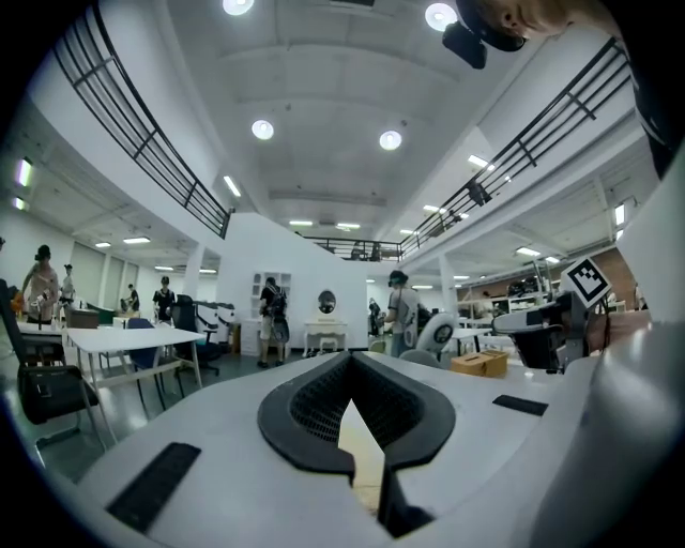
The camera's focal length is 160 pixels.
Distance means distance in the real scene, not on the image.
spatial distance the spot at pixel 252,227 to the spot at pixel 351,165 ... 13 ft.
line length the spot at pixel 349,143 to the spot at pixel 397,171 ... 7 ft.
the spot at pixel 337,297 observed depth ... 13 ft.
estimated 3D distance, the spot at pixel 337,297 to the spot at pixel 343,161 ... 15 ft.
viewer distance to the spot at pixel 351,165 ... 17 ft.
